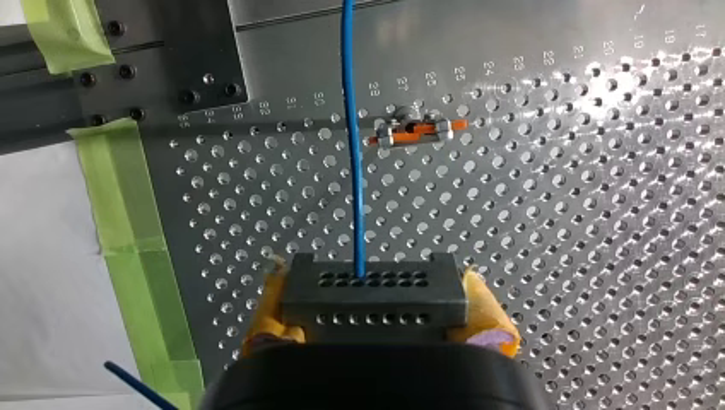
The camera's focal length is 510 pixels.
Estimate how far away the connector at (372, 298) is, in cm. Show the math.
Physical span ≈ 4.1 cm
Opposite edges: (282, 298), (464, 298)
Apparent span = 464 − 282 = 182 px
Depth = focal length × physical span ÷ apparent span = 510 × 4.1 ÷ 182 = 11.5 cm
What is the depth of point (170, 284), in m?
0.402
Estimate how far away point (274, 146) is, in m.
0.376
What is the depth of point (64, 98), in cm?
37.9
